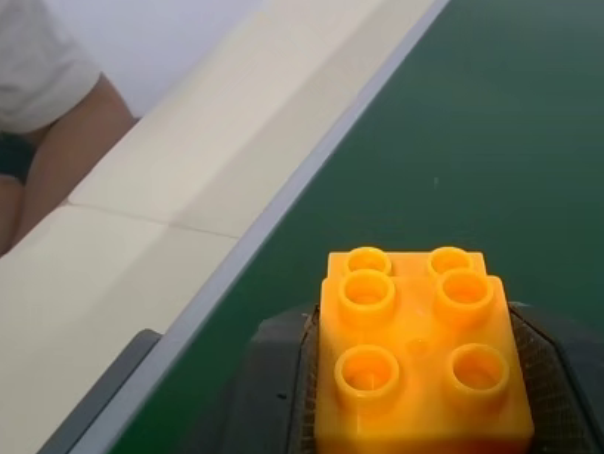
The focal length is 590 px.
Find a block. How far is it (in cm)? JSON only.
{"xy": [421, 386], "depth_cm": 8.2}
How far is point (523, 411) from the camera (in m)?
0.079
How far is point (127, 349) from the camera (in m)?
0.110
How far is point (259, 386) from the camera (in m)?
0.071
